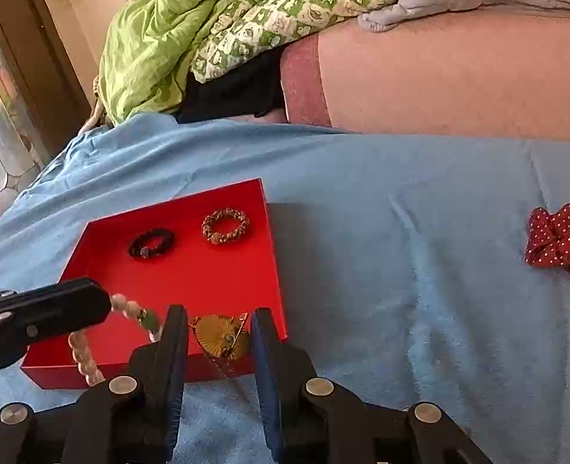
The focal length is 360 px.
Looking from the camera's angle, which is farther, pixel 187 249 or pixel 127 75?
pixel 127 75

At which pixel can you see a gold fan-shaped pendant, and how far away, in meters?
(220, 335), 0.128 meters

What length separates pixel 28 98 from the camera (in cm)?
92.3

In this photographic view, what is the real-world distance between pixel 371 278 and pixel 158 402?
262mm

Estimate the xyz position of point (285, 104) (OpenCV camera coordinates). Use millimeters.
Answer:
(7, -259, 705)

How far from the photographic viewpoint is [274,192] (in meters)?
0.464

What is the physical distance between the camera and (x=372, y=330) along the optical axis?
0.269 meters

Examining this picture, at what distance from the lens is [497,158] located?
1.363ft

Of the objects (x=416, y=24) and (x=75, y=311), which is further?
(x=416, y=24)

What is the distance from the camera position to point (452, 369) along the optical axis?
0.223 meters

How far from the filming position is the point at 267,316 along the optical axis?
0.378 ft

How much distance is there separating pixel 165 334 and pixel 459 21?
596 mm

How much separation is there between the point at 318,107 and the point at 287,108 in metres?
0.086

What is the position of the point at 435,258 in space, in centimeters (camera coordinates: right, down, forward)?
(14.0, 2.4, 31.2)

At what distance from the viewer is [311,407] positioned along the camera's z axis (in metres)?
0.078

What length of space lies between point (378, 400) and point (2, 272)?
1.763ft

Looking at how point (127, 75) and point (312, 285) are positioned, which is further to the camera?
point (127, 75)

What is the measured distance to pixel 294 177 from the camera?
487 mm
